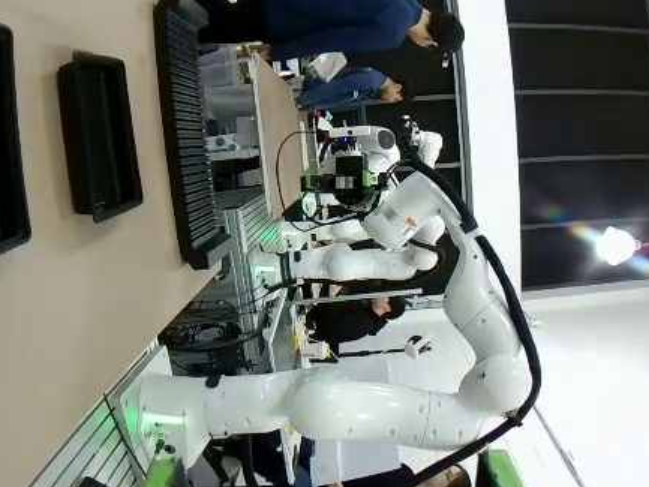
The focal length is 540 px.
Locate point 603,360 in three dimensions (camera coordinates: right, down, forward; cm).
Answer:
(253.0, 101.6, 437.4)

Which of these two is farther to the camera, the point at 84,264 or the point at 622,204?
the point at 622,204

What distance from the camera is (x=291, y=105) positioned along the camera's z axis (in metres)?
2.701

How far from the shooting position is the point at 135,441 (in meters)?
0.871

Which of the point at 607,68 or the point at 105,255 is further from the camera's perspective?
the point at 607,68

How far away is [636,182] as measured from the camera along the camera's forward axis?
17.969ft

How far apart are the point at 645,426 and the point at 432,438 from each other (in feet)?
11.515

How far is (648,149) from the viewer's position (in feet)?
17.636

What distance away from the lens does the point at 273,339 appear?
2.128 metres

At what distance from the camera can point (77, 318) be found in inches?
21.02

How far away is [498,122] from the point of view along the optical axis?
5474 mm

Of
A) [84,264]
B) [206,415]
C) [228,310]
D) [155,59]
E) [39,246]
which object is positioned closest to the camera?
[39,246]

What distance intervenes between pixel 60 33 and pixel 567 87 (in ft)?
19.091

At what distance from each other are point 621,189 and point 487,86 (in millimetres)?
1939

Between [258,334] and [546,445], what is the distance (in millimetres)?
2604

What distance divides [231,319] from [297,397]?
1.450m

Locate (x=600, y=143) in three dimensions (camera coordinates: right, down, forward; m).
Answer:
(3.043, -1.172, 5.424)

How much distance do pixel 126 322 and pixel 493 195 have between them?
544.4 centimetres

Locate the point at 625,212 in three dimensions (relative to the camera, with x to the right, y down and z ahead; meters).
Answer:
(3.447, -0.426, 5.559)

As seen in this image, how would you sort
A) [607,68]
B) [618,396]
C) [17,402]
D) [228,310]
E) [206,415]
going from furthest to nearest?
[607,68] → [618,396] → [228,310] → [206,415] → [17,402]

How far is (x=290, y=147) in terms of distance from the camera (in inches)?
97.58

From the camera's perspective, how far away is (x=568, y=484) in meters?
3.056

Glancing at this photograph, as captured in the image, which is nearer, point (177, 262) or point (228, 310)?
point (177, 262)
